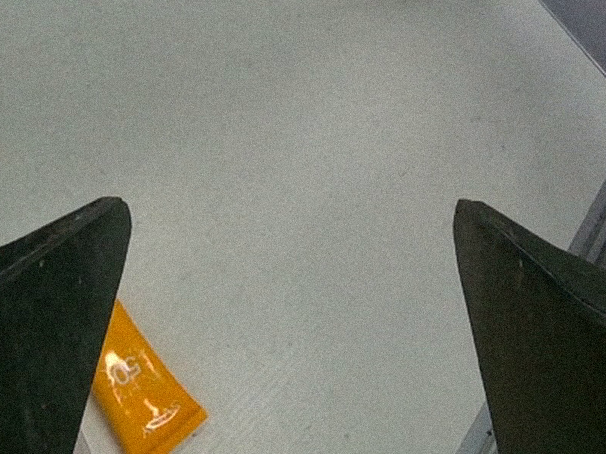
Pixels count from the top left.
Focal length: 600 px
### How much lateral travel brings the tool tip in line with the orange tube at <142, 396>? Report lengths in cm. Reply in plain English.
Roughly 8.1 centimetres left for the orange tube at <142, 396>.

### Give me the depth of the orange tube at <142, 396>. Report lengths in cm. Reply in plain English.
The orange tube at <142, 396> sits about 30.7 centimetres away.

